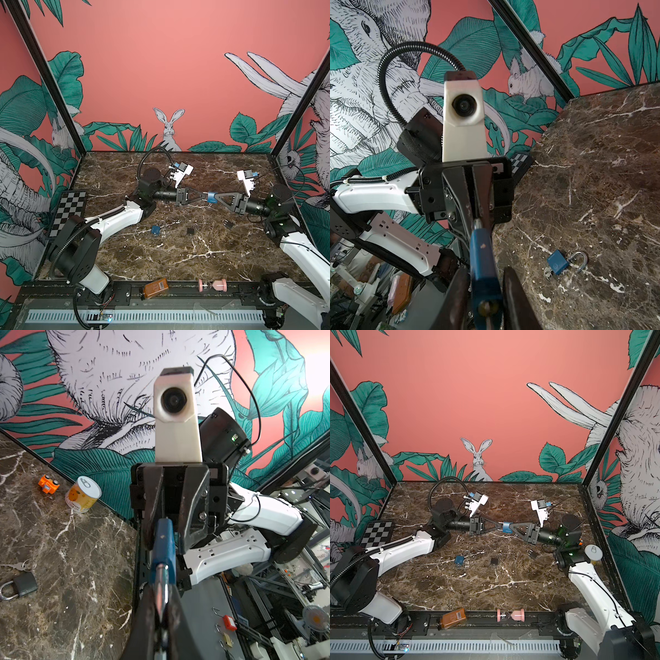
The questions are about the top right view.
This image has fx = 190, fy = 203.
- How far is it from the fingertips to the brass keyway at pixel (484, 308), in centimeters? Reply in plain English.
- From the end effector fingertips to the brass keyway at pixel (484, 308) it is 2.2 centimeters.
